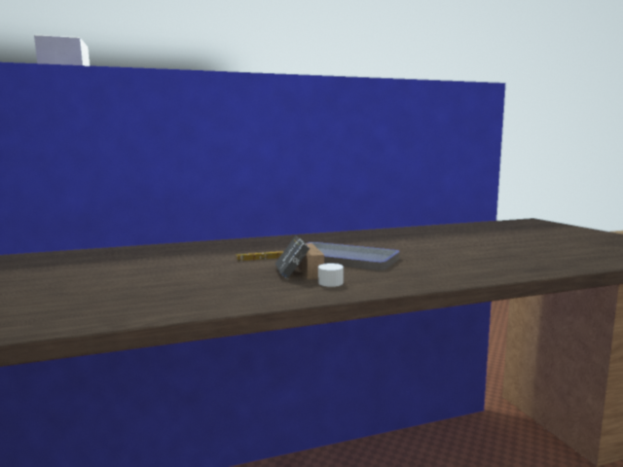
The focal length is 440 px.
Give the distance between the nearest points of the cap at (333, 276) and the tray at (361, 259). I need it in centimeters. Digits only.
9.5
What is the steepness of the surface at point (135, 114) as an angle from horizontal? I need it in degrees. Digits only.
90
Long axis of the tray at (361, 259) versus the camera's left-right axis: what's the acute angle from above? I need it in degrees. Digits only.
28
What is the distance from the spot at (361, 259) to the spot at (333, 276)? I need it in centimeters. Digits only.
18.4
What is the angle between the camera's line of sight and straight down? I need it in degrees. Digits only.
79
